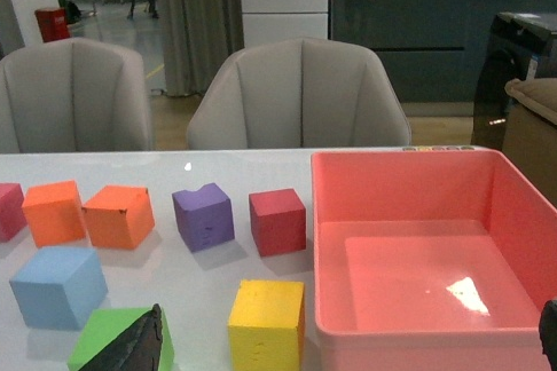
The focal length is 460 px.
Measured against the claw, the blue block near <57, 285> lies left.
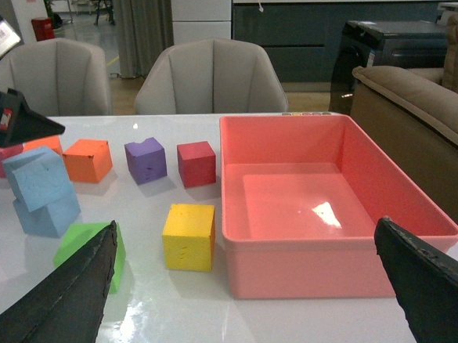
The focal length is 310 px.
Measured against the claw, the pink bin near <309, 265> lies right.
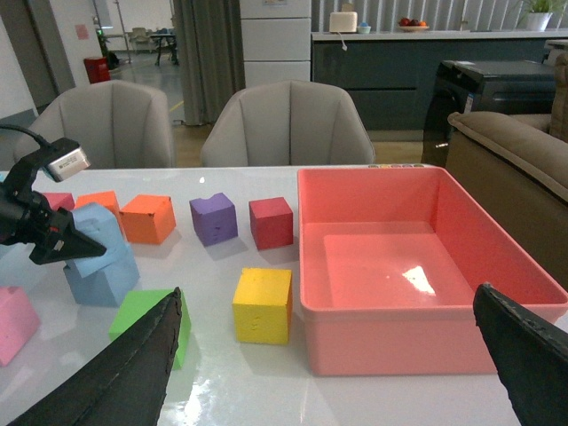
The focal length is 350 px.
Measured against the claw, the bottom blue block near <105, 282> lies left.
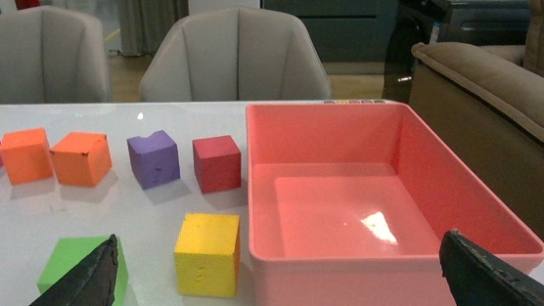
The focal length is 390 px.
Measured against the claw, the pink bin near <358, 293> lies right.
